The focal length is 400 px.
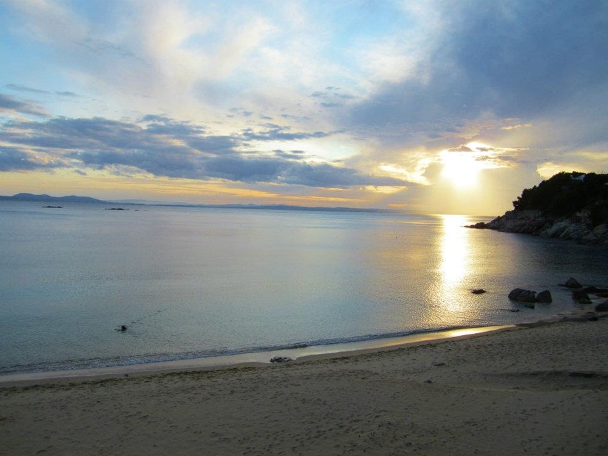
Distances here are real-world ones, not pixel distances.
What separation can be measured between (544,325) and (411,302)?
701 centimetres

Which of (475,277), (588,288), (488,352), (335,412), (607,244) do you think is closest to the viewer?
(335,412)

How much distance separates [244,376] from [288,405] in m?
2.57

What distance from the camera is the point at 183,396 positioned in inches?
376

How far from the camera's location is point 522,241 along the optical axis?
7100cm

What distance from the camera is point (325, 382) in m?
10.4

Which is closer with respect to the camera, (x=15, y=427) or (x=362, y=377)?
(x=15, y=427)

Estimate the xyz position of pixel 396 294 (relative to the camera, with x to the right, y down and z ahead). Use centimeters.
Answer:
(591, 424, 2539)

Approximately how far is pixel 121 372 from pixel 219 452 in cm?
635

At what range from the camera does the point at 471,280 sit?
104 feet

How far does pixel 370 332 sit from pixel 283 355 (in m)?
4.70

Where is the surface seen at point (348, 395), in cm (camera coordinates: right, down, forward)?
(107, 401, 948)

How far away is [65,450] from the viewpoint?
724 centimetres

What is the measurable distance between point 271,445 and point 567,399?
684 cm

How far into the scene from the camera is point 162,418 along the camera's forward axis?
8.41 m

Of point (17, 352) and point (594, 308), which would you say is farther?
point (594, 308)

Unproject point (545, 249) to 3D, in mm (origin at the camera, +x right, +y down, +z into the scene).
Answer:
(34050, 3048, 55875)

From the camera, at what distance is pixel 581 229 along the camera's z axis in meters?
70.8

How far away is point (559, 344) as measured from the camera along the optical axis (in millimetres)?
13969

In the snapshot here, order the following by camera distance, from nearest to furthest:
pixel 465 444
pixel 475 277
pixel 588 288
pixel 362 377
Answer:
pixel 465 444, pixel 362 377, pixel 588 288, pixel 475 277

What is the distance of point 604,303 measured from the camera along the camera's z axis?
20578 millimetres

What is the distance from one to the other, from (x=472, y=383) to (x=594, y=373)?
3319 millimetres

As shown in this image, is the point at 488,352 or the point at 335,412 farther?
the point at 488,352
